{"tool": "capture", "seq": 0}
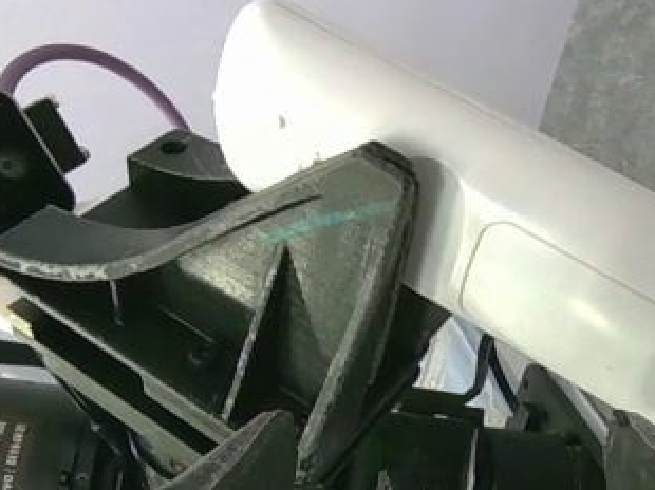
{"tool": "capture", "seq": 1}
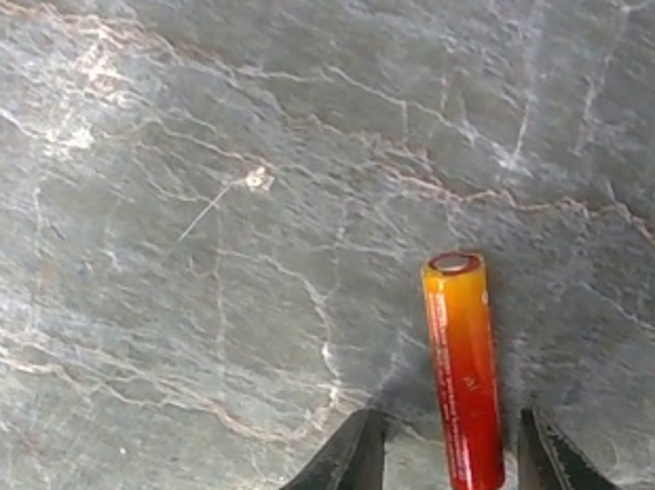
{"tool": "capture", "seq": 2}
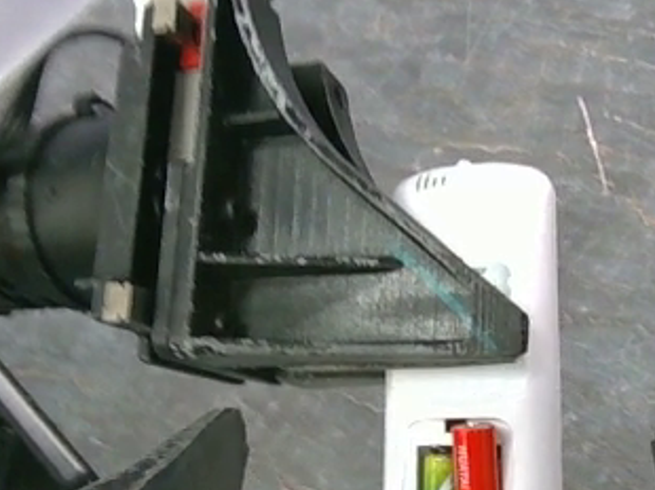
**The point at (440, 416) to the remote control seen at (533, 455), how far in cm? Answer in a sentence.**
That's roughly 2.4 cm.

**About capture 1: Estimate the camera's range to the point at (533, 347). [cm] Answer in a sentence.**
That's 14.0 cm.

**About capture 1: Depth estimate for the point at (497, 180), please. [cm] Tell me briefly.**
Depth: 13.2 cm.

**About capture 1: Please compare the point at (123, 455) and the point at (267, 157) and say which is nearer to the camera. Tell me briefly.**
The point at (267, 157), I think.

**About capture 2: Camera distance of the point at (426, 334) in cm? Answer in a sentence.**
It's about 19.5 cm away.

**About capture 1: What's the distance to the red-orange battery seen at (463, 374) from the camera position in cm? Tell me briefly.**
Close to 13.6 cm.

